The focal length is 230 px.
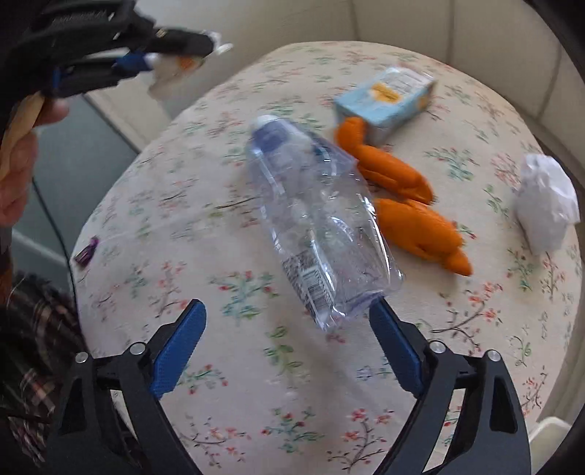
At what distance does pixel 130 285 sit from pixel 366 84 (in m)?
0.312

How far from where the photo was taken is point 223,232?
0.185 meters

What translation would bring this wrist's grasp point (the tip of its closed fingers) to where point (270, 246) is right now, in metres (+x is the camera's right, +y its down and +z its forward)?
(-0.015, -0.033, 0.040)

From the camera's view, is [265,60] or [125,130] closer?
[125,130]

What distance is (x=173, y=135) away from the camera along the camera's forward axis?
27.7 cm

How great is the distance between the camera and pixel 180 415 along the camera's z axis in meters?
0.130

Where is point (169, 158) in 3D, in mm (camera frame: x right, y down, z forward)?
(-158, -112, 257)

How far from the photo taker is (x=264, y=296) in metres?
0.156

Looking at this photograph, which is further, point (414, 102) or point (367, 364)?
point (414, 102)

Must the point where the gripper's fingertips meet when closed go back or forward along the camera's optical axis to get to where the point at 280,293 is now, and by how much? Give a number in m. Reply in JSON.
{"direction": "forward", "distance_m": 0.024}

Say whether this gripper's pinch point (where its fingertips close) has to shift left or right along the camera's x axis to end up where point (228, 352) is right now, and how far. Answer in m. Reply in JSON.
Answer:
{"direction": "left", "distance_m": 0.044}

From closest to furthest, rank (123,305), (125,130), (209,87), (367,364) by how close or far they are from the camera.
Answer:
(367,364)
(123,305)
(125,130)
(209,87)

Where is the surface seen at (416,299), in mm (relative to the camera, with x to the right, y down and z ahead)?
(84, 38, 127)

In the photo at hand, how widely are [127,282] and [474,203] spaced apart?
0.342 meters

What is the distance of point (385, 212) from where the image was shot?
0.132m

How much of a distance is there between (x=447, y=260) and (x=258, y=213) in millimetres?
147

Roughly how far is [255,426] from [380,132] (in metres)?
0.249

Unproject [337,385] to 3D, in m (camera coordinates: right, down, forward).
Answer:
(0.031, 0.092, 0.120)

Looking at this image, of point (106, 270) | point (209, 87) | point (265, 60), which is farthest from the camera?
point (209, 87)

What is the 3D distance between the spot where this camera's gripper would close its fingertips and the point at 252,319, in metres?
0.039

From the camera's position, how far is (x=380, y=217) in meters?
0.134

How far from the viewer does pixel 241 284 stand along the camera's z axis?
163mm

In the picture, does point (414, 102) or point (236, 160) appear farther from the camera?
point (236, 160)

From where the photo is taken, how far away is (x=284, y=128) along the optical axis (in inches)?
6.25

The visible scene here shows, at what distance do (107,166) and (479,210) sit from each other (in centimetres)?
50.5

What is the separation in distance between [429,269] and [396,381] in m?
0.078

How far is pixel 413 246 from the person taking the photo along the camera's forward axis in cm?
12.9
